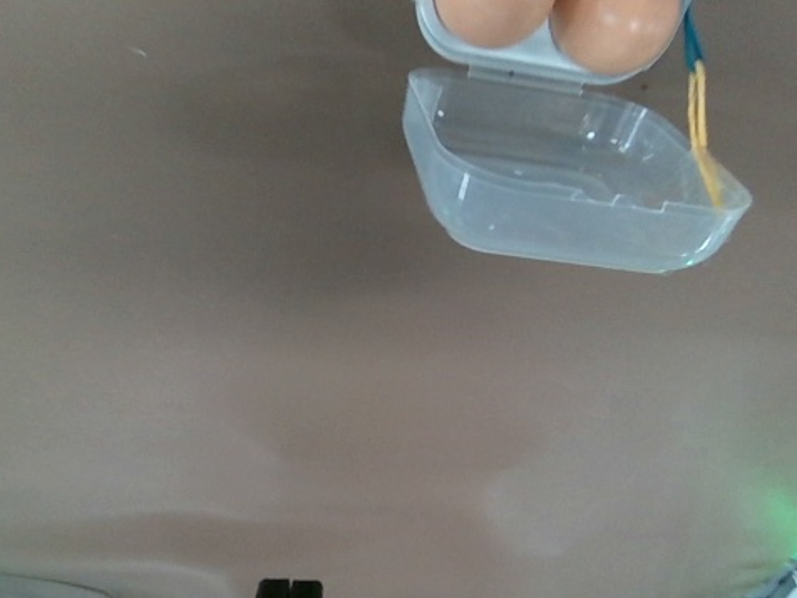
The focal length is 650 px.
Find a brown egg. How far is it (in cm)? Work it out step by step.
Pixel: (491, 5)
Edge pixels: (436, 6), (551, 6)
Span in pixels = 551 − 436 = 115 px
True span ≈ 4.0 cm
Distance = focal length × true span / span in pixels = 650 × 4.0 / 115 = 22.6 cm
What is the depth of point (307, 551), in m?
0.59
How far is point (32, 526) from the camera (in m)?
0.55
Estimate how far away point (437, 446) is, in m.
0.49
